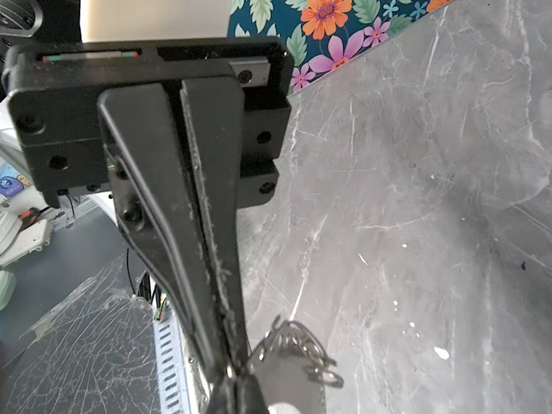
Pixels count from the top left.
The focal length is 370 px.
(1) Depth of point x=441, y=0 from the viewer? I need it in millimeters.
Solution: About 795 millimeters.
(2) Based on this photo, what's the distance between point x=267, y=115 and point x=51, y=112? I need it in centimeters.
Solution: About 7.9 centimeters.
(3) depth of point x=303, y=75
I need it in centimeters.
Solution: About 79.5 centimeters.
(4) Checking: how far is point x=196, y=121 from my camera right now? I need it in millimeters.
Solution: About 109 millimeters.
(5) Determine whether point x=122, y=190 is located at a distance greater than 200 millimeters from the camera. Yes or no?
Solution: No.
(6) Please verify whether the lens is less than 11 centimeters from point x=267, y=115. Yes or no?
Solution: No.
